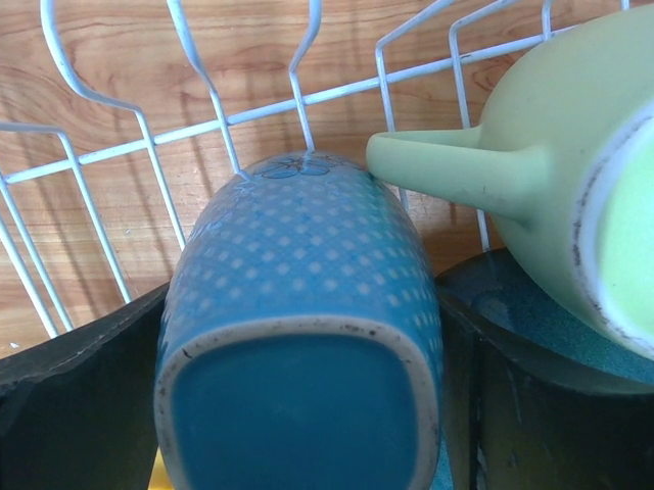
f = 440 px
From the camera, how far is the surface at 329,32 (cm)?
17.8
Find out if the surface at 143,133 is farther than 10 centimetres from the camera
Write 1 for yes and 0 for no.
1
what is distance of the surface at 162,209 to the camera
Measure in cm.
19.9
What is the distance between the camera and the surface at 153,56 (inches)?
7.1
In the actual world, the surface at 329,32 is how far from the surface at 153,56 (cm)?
7.3
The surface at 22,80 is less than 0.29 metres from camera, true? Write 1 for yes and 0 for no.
1
